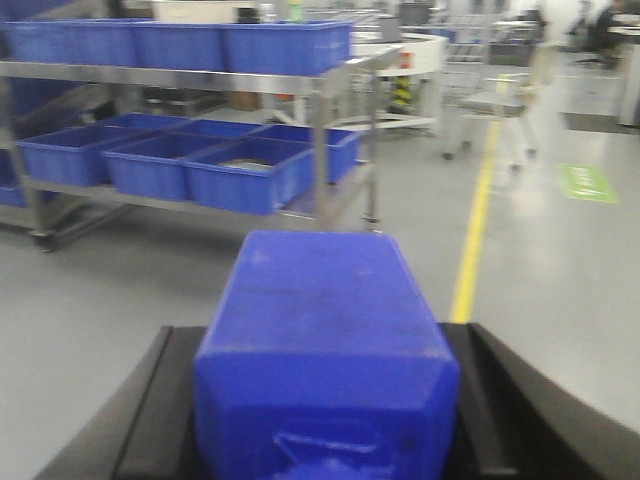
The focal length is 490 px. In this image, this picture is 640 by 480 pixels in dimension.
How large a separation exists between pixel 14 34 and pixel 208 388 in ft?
7.758

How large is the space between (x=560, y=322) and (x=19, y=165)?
91.20 inches

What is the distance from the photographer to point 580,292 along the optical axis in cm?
202.1

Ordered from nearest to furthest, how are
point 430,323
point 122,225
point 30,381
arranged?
1. point 430,323
2. point 30,381
3. point 122,225

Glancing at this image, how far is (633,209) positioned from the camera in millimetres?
2781

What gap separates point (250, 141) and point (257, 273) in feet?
6.694

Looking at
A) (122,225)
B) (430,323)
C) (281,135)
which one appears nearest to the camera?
(430,323)

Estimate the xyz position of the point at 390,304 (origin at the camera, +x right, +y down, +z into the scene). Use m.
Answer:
(0.013, 0.015, 0.092)

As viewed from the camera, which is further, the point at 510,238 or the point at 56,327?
the point at 510,238

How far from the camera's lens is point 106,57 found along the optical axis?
1.777m

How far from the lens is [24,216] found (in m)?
2.492

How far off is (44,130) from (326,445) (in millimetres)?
2681

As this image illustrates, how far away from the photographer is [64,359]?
5.569 ft

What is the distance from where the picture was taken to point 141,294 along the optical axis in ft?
6.751

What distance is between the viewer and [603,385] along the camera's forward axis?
5.060 ft

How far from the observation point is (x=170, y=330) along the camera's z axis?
0.333 feet

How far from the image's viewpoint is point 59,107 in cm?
241.1

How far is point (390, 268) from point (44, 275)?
2.452 metres

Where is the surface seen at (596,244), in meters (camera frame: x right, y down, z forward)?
(1.333, 0.101, 2.401)

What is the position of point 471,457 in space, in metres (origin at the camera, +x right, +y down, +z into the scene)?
(0.024, 0.036, 0.077)

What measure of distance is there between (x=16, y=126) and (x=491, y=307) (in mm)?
2155

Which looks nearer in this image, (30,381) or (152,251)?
(30,381)

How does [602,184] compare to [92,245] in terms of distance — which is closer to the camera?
[92,245]
